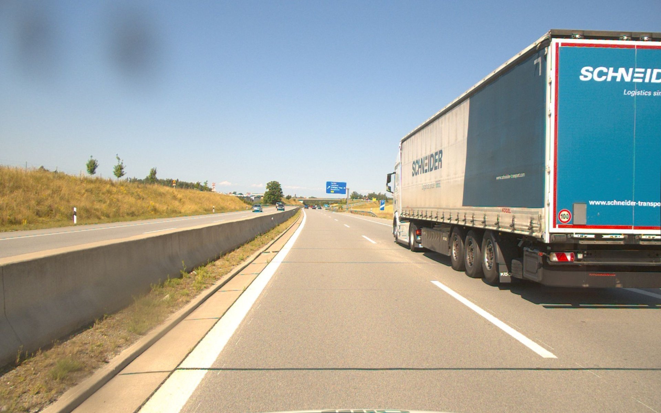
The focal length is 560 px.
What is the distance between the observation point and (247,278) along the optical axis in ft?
39.3

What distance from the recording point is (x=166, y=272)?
10122mm

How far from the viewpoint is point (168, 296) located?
8779 mm

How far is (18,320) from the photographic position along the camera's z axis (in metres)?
5.30

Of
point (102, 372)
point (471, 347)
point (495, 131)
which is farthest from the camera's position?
point (495, 131)

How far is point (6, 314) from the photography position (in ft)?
16.9

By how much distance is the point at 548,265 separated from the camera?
8662mm

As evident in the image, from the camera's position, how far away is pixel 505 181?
32.8ft

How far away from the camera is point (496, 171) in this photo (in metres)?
10.6

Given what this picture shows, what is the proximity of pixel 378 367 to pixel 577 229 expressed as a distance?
11.7 feet

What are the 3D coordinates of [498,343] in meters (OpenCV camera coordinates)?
(1.85, 1.52, 6.34)

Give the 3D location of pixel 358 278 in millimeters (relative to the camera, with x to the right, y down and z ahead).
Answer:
(473, 1526, 11822)

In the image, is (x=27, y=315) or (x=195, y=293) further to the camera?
(x=195, y=293)

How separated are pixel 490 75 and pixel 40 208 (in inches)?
1454

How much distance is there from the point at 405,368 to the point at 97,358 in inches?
119

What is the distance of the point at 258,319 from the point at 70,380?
309 cm

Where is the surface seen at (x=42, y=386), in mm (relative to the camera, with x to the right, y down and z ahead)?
(-2420, 1442, 4581)

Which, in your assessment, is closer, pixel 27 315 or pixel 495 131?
pixel 27 315

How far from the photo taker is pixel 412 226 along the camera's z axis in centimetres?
1955

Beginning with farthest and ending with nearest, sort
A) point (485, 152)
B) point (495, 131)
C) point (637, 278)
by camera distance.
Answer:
1. point (485, 152)
2. point (495, 131)
3. point (637, 278)

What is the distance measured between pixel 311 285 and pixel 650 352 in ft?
20.0

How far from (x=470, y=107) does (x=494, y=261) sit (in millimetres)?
3496
